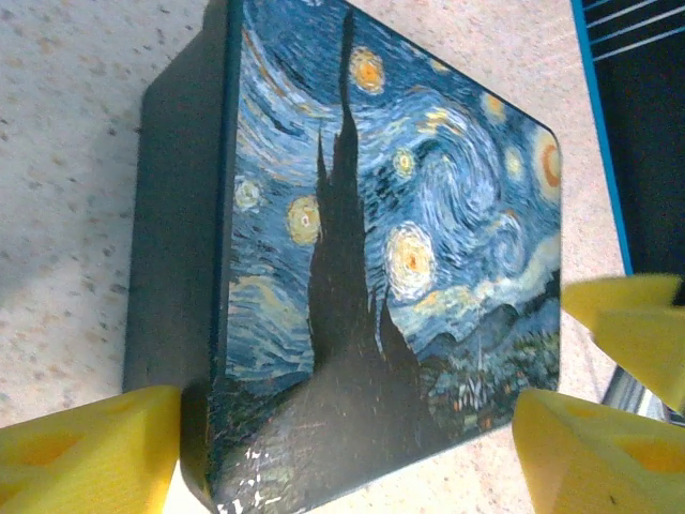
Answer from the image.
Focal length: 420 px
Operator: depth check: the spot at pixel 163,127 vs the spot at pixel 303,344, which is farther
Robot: the spot at pixel 163,127
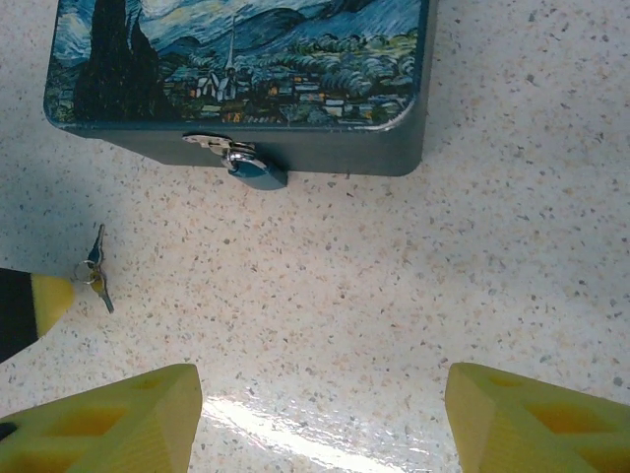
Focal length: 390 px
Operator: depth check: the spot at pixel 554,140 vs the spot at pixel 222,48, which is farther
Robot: the spot at pixel 554,140
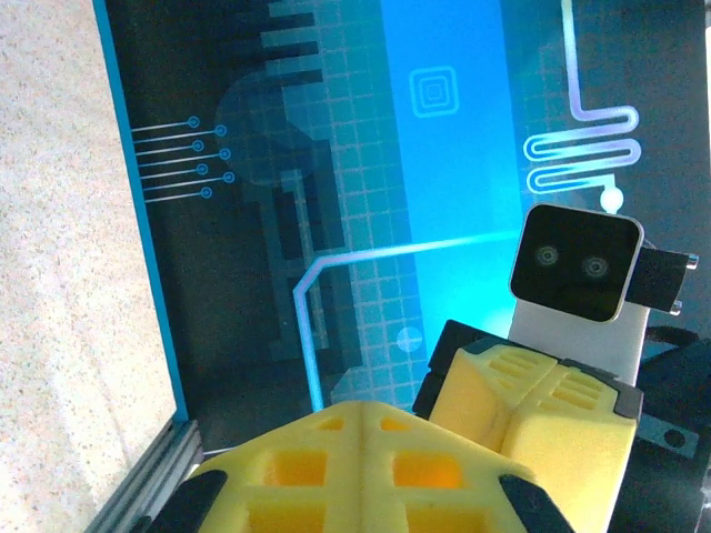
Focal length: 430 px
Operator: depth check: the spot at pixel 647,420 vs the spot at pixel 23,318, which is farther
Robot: the spot at pixel 23,318
